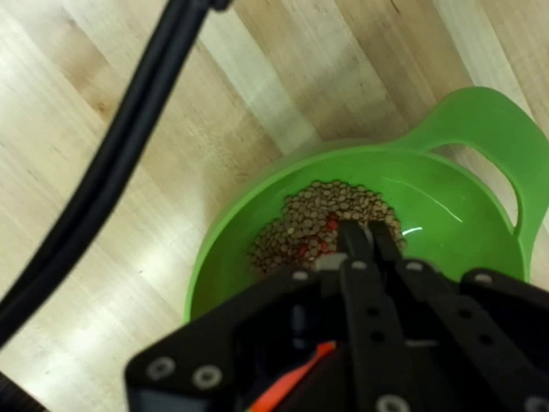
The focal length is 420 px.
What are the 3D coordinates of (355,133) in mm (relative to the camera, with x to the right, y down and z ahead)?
(55, -49, 281)

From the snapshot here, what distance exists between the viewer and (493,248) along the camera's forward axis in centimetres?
23.6

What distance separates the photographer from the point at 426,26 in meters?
0.264

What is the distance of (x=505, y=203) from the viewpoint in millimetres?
310

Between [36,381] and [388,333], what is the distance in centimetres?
31.9

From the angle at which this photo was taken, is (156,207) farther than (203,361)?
Yes

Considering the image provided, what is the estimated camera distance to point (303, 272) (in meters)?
0.121

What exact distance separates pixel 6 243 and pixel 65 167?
0.219 feet

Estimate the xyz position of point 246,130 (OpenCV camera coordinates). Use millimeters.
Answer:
(-18, -49, 274)

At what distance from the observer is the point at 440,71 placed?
273 mm

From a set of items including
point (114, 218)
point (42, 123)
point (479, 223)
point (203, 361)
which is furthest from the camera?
point (114, 218)

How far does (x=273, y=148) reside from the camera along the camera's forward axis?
0.918 feet

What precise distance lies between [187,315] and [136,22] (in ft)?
0.561

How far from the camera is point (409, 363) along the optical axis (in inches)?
3.12

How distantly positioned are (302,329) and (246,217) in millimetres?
145

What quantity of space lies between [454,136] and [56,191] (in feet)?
0.787

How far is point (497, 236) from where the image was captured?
231 mm

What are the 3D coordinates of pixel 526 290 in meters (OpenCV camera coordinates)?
(0.070, 0.023, 0.113)

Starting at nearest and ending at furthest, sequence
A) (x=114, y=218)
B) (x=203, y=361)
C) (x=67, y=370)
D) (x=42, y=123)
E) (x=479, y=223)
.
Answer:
(x=203, y=361), (x=479, y=223), (x=42, y=123), (x=114, y=218), (x=67, y=370)

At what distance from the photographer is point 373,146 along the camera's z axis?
190 millimetres

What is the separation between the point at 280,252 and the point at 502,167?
0.471 ft

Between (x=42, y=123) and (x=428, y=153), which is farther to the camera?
(x=42, y=123)

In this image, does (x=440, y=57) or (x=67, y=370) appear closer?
(x=440, y=57)
